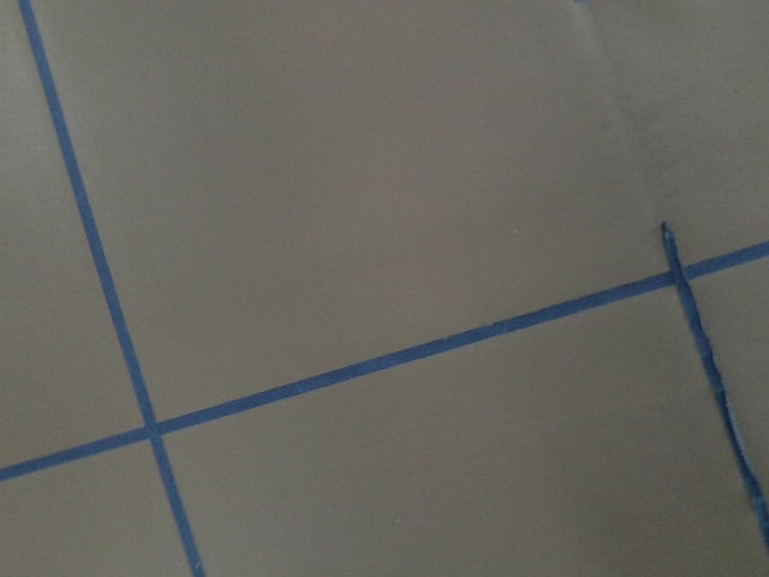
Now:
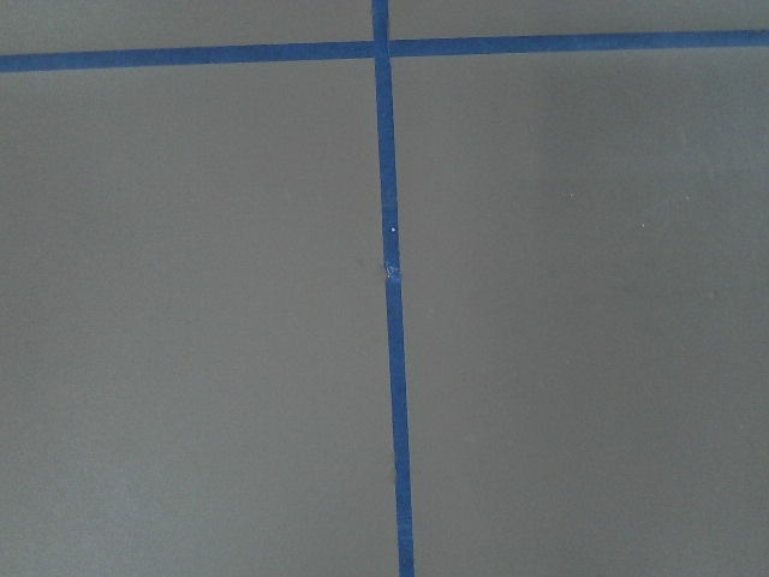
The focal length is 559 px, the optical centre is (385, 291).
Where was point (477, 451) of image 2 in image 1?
out of view
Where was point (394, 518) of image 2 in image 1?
out of view
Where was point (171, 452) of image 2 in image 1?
out of view
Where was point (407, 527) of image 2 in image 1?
out of view
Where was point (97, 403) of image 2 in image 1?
out of view
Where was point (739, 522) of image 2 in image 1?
out of view
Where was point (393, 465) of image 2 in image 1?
out of view
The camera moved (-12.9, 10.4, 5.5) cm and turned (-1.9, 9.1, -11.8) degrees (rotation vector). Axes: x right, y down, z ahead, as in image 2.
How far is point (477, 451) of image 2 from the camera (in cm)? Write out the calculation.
In image 1: out of view, so can't triangulate
Depth by eye ≈ 36.3 cm
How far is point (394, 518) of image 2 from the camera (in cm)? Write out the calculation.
In image 1: out of view, so can't triangulate
Depth by eye ≈ 36.4 cm
